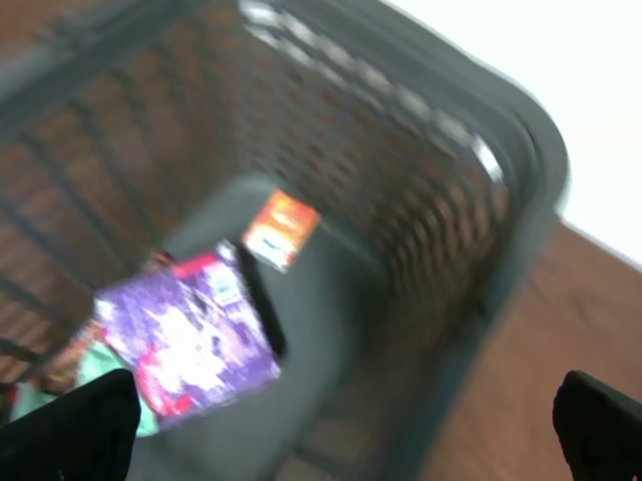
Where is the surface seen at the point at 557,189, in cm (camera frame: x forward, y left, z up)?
(25.3, -14.3, 3.1)

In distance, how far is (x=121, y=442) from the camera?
0.091 m

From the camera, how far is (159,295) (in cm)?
38.0

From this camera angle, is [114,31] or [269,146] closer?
[114,31]

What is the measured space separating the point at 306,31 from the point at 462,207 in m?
0.184

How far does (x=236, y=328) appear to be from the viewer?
1.267ft

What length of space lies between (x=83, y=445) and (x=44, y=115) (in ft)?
0.848

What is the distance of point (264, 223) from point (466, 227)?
0.224 m

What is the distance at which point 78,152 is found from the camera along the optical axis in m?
0.311

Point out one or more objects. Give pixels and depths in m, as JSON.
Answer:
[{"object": "grey basket", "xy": [516, 148], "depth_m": 0.281}, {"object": "orange packet", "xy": [278, 231], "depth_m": 0.475}, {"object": "purple packet", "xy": [189, 336], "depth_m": 0.374}]

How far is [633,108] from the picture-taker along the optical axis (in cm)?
41.9

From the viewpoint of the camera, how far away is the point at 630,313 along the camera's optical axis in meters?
0.546

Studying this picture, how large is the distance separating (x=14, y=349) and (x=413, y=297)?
34.4 centimetres

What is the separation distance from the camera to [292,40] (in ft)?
1.146

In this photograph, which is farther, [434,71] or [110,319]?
[110,319]

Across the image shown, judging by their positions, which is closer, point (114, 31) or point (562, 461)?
point (114, 31)

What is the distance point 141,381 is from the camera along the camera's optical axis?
1.175ft

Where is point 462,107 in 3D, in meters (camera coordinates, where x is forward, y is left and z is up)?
(0.302, -0.100, 0.094)
